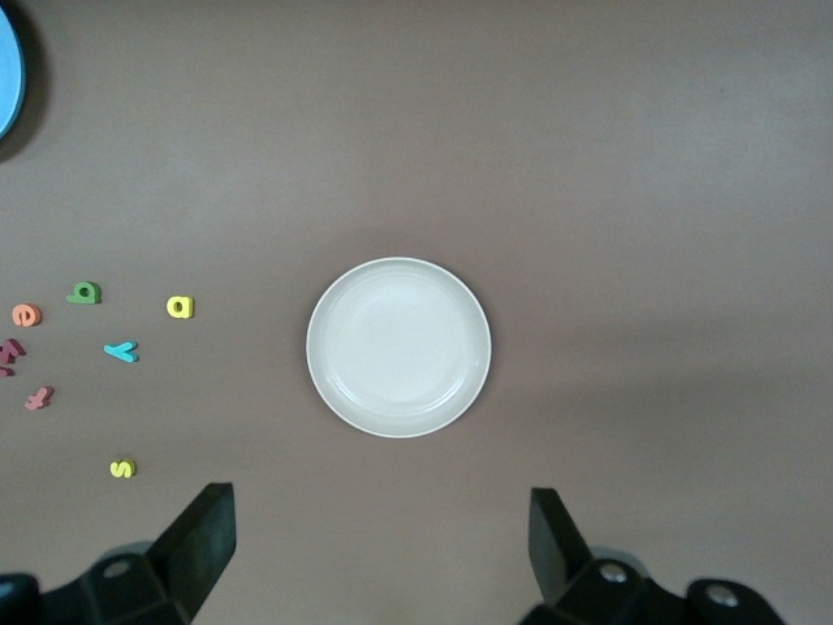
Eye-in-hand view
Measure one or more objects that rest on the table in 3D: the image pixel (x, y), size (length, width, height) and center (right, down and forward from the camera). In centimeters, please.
white plate: [397, 347], [19.5, 19.5, 2.0], [-1.9, 4.0, 55.9] cm

